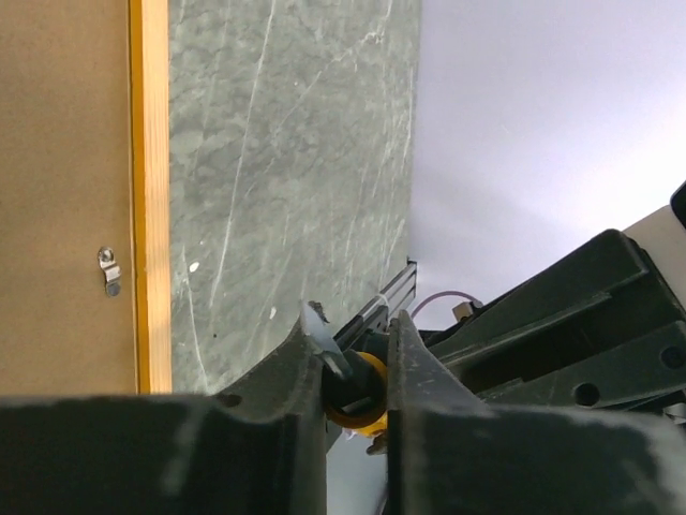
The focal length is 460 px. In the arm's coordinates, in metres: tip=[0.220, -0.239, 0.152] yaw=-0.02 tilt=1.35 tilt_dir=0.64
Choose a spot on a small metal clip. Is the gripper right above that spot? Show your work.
Small metal clip: at (109, 265)
Going straight down, the gripper lands at: (59, 278)
Gap right in the picture ≈ 0.024 m
Gap up in the picture ≈ -0.001 m
Picture right, in the arm's axes = (cos(yaw), sin(yaw)) = (cos(-0.02), sin(-0.02)) = (1.000, -0.020)
Picture up, in the arm's axes = (-sin(yaw), cos(yaw)) = (0.020, 1.000)
Move = gap right × picture right + gap up × picture up = 0.024 × (1.000, -0.020) + (-0.001) × (0.020, 1.000) = (0.024, -0.001) m
Goal = tip + move = (0.220, -0.239) + (0.024, -0.001) = (0.244, -0.240) m
Distance to move = √(0.024² + (-0.001)²) = 0.024 m
Lined up (within 0.02 m)? 0.024 ≥ 0.02, so no
